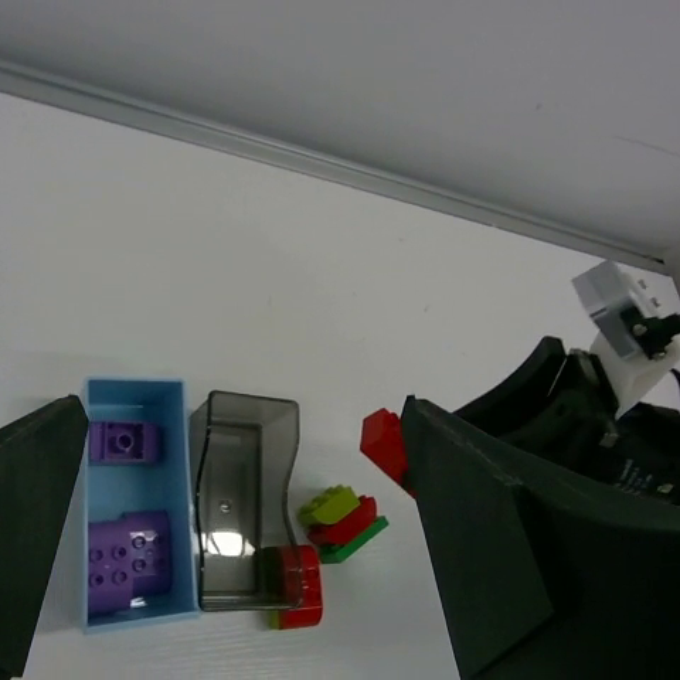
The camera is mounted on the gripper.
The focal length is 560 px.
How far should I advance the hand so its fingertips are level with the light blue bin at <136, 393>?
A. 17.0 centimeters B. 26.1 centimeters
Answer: A
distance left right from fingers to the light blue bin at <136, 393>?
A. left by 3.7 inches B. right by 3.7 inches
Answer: A
